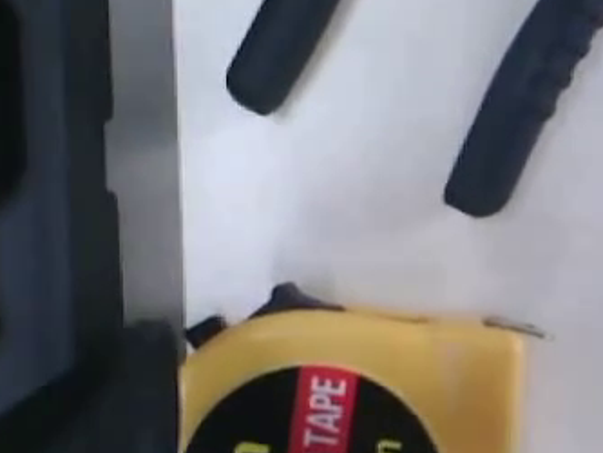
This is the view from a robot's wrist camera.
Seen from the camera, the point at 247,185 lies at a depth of 6.3 inches.
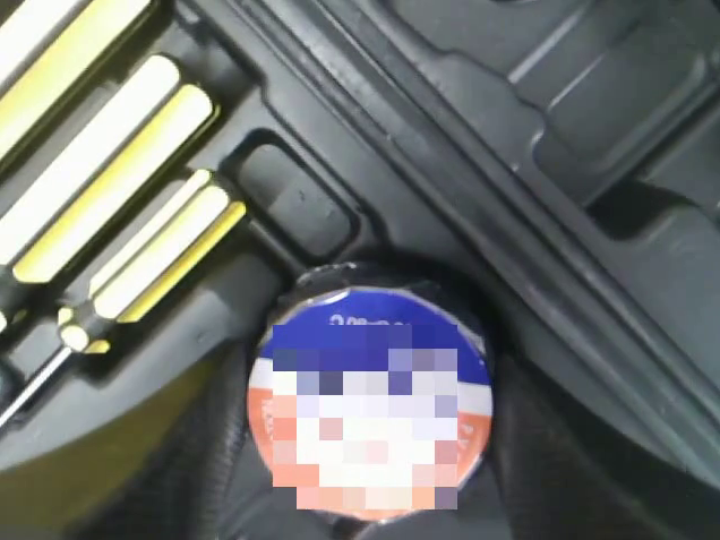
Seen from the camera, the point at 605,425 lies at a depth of 3.5 inches.
